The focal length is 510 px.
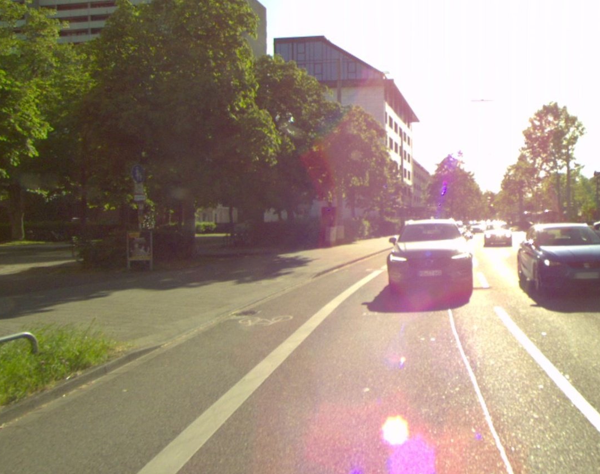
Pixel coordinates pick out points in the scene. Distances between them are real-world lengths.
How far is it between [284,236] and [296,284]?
13.3 m

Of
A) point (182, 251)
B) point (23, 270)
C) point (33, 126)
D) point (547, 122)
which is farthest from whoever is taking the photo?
point (547, 122)

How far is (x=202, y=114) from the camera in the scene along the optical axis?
1834 cm

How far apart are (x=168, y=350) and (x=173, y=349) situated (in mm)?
116

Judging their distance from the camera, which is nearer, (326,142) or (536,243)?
(536,243)

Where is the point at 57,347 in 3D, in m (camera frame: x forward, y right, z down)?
(6.85, -2.62, 1.27)

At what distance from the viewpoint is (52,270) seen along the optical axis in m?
19.7

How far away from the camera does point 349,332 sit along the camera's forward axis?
8119 mm

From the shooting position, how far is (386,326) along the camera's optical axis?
8436 mm

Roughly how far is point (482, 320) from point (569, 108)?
39.2 metres

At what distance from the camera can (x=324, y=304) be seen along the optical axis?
11.3m

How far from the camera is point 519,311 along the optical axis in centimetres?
834

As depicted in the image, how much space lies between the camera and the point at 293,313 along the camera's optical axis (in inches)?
409

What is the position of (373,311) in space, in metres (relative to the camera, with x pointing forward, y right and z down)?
(10.01, 1.52, 1.46)

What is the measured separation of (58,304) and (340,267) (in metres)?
9.29

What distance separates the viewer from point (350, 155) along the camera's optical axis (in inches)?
1085

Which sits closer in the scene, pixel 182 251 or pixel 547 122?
pixel 182 251

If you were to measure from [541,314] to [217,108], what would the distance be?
45.5 feet

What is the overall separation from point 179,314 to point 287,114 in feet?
61.0

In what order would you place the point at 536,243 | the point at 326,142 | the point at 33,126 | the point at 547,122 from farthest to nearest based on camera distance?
the point at 547,122 > the point at 326,142 > the point at 33,126 > the point at 536,243

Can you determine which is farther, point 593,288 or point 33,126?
point 33,126

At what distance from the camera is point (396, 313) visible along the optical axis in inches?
373

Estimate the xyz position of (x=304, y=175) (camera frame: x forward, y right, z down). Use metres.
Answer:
(27.25, 0.56, -3.18)
